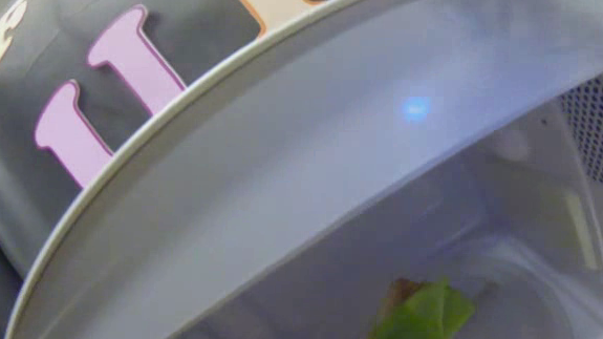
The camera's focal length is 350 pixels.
A string stretched from the spot at pixel (165, 79) to the spot at pixel (168, 53) would measure 4.4 cm.
The picture puts the spot at pixel (515, 310) at a depth of 18.0 cm.
The spot at pixel (223, 37) has a depth from the camera of 40.8 cm.
In the real scene, the spot at pixel (223, 37) and the spot at pixel (213, 50) are separated by 2.4 cm, point to point.
The picture puts the spot at pixel (165, 79) at a depth of 42.5 cm.
Measured point to point, the spot at pixel (277, 23) and the spot at pixel (602, 238) are 42.5 cm apart.
Of the spot at pixel (213, 50) and the spot at pixel (602, 238), the one nearer the lens is the spot at pixel (602, 238).
From the lens, the spot at pixel (277, 23) is about 40.1 cm away.
